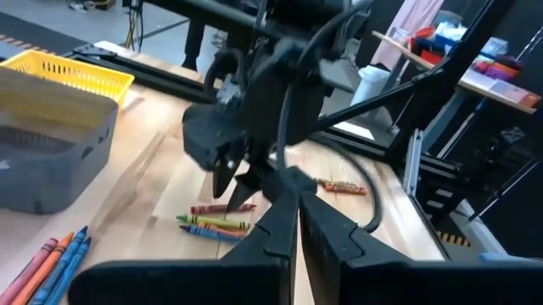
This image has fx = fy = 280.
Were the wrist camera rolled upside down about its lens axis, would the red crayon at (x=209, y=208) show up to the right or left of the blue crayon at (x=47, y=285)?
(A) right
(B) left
(B) left
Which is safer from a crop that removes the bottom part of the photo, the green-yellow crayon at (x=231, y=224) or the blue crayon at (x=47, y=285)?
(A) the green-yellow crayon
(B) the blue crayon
(A) the green-yellow crayon
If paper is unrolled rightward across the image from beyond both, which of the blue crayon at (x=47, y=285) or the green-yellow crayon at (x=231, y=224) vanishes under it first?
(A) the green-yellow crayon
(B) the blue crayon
(B) the blue crayon
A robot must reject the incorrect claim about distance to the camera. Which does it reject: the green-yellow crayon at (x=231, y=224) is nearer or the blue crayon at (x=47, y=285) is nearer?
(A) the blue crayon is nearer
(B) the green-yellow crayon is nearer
(B) the green-yellow crayon is nearer
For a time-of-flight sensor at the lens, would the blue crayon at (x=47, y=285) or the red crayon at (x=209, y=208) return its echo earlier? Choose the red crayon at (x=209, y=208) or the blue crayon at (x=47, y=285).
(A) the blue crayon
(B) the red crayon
(A) the blue crayon
